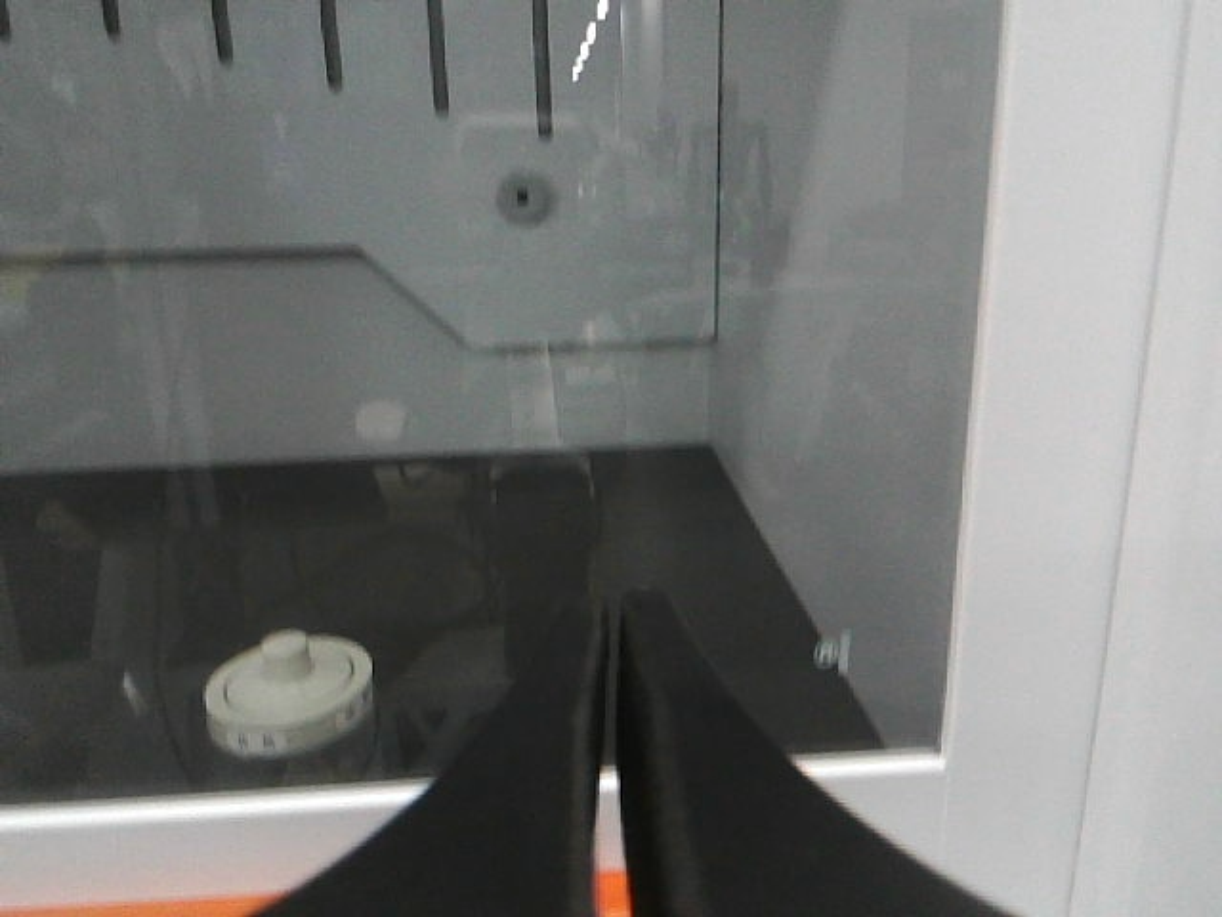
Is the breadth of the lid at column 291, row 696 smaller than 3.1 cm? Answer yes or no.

No.

